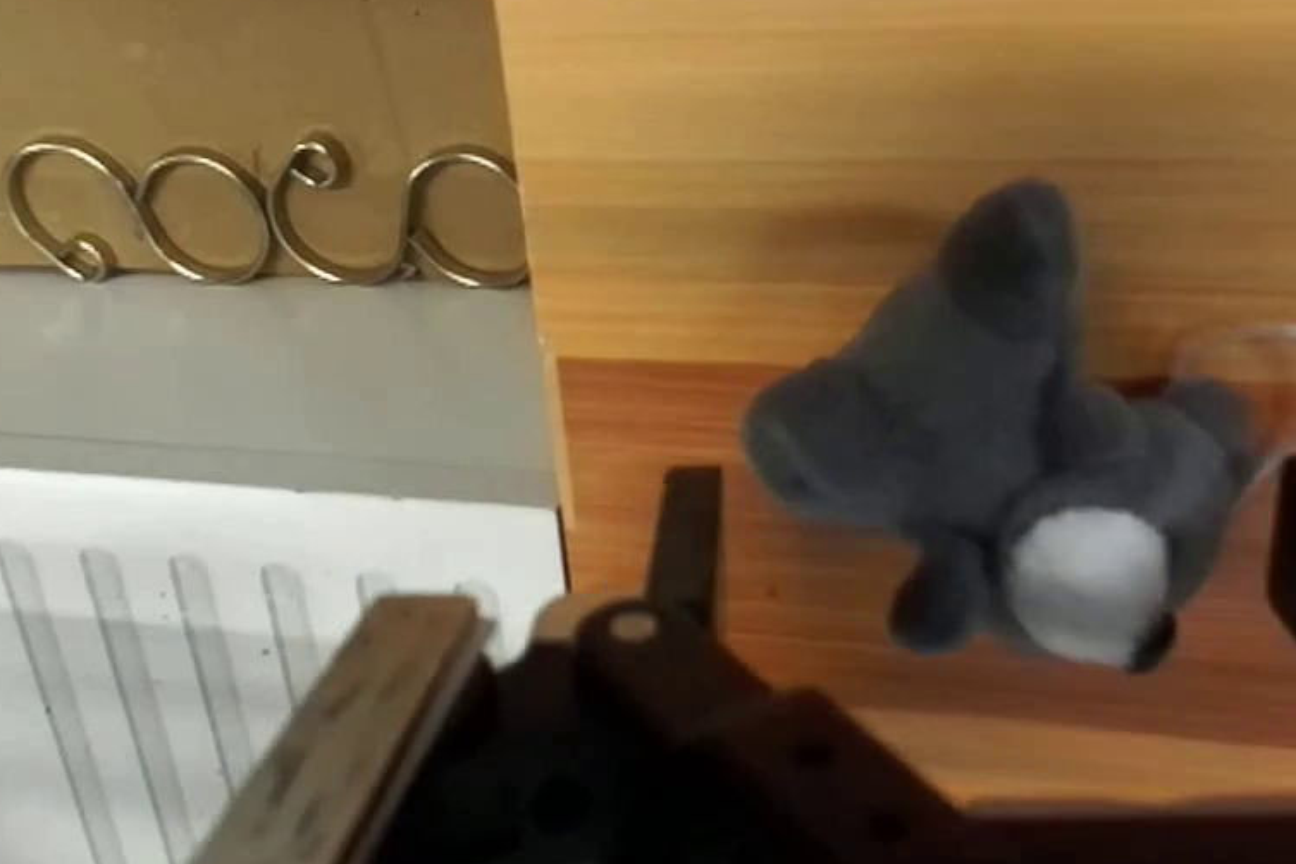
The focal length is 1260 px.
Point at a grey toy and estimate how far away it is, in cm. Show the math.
Pixel: (942, 441)
Opposite edges: (881, 304), (1171, 638)
Apparent size = √((1171 - 881)² + (638 - 304)²) = 442 px
Real size ≈ 5.6 cm
Distance from the camera = focal length × real size / apparent size = 1260 × 5.6 / 442 = 16.0 cm
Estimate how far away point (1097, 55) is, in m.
0.158
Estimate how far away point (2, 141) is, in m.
0.314
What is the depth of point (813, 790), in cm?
8.8
